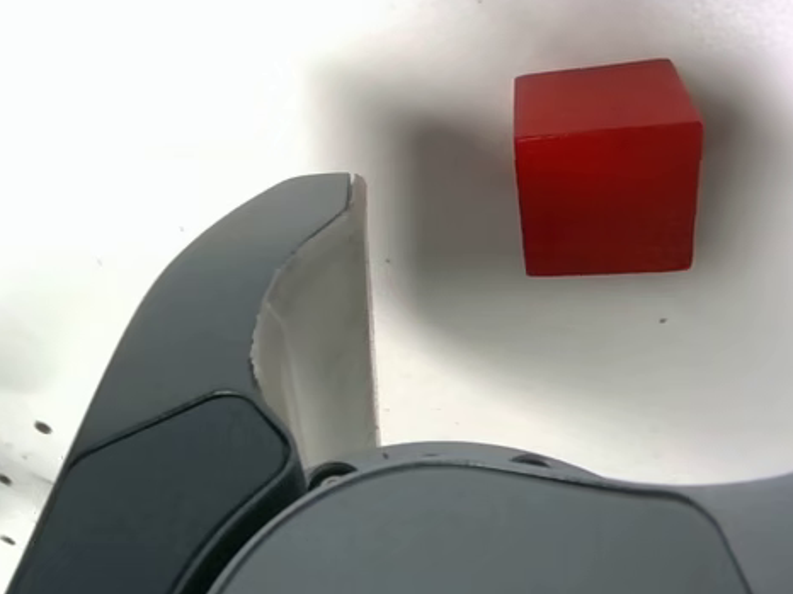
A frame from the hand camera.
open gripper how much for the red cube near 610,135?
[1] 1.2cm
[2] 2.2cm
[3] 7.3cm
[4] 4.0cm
[4] 4.0cm
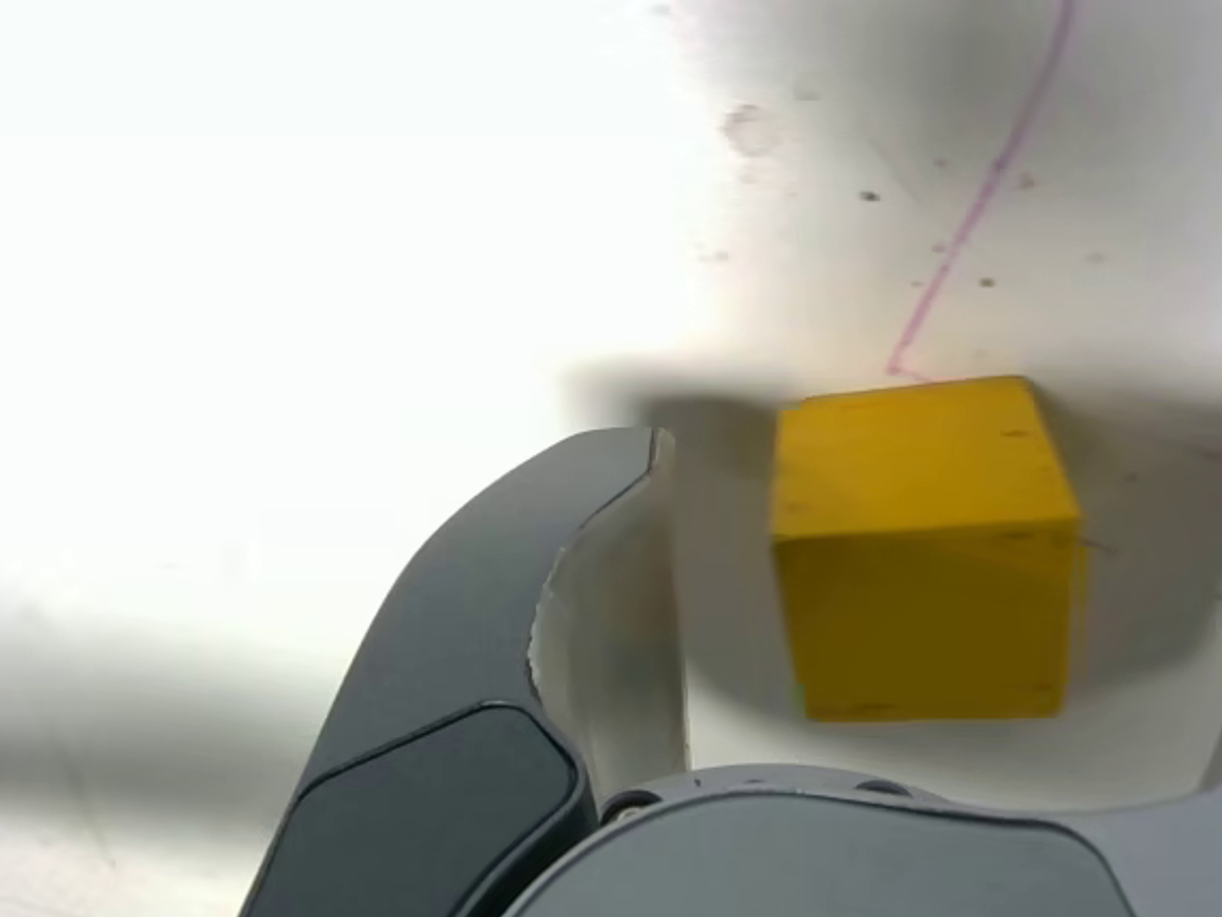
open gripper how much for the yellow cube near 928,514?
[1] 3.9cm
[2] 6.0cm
[1] 3.9cm
